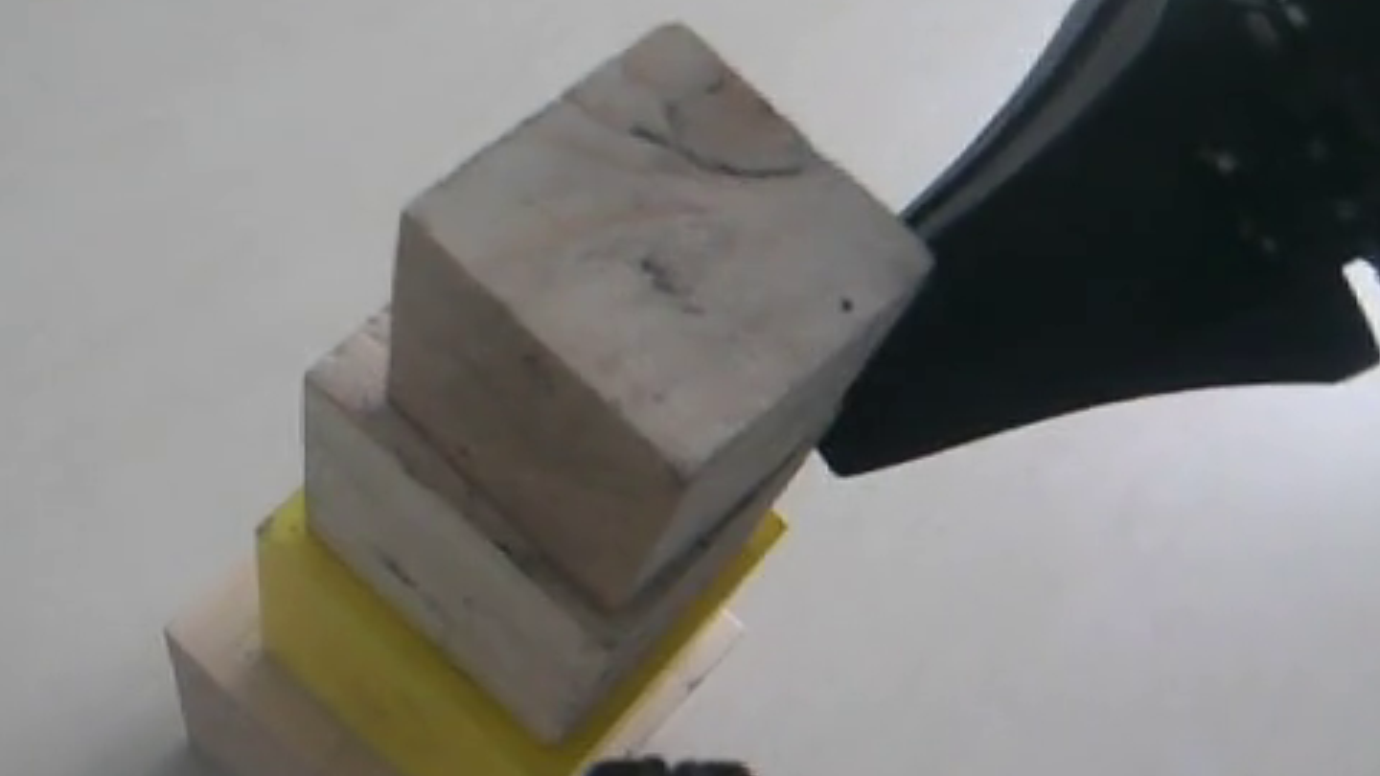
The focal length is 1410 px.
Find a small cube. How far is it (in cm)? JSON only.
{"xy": [645, 297], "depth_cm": 14.0}
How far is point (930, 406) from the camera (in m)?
0.196
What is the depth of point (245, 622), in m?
0.266
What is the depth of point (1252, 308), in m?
0.188
